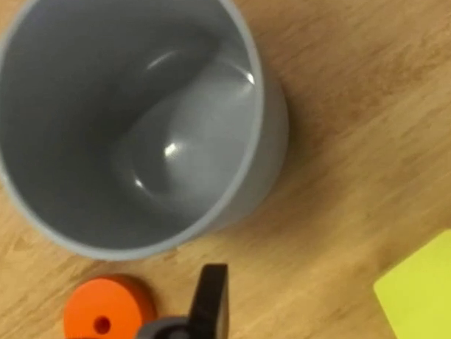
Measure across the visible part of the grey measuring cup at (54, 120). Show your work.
True size ≈ 7.4 cm
Edges: (21, 9), (96, 258)
Size in pixels = √((96 − 21)² + (258 − 9)²) = 260 px
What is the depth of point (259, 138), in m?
0.139
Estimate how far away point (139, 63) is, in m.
0.200
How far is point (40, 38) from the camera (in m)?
0.163
